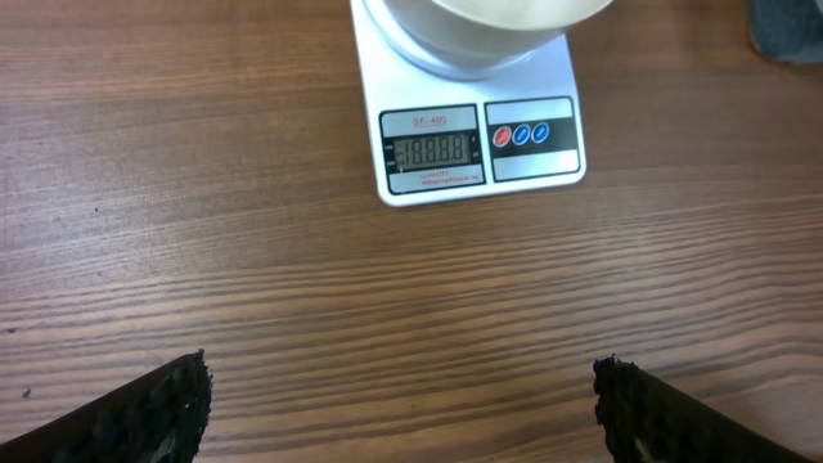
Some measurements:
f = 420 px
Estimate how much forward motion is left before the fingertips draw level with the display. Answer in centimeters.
21
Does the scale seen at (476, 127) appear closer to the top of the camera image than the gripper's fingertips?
Yes
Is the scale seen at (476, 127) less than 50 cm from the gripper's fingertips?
Yes
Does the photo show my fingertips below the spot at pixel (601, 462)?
No
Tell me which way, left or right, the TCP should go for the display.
right
